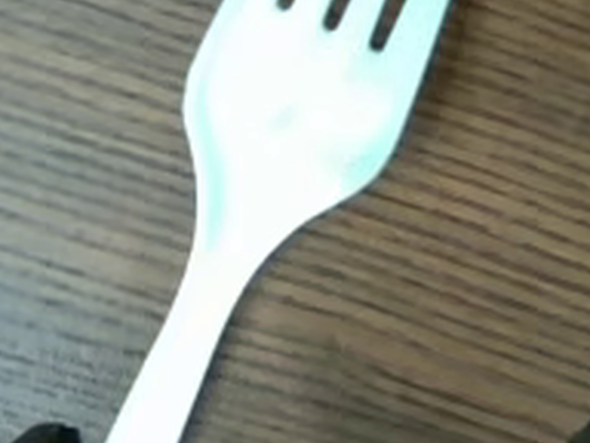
So how far is the spot at <576, 155> from the spot at <318, 130>? Report lengths in inches. 1.5
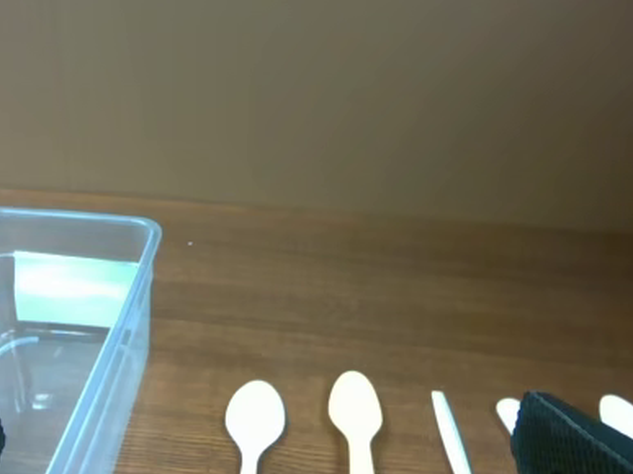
So how far is the spot at <435, 468> from the spot at <594, 144>? Report lengths in inches. 17.6
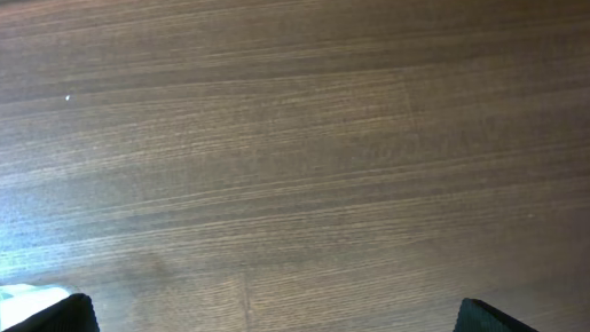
So how far is the spot at <4, 141> from the spot at <158, 301>? Report lengths in inches. 7.8
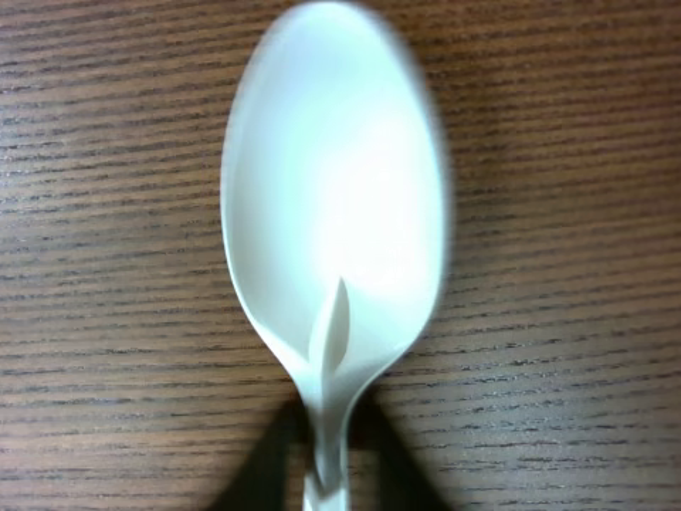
So how far is the spot at <155, 349> from the spot at <505, 281>? Report lengths in inches. 2.8
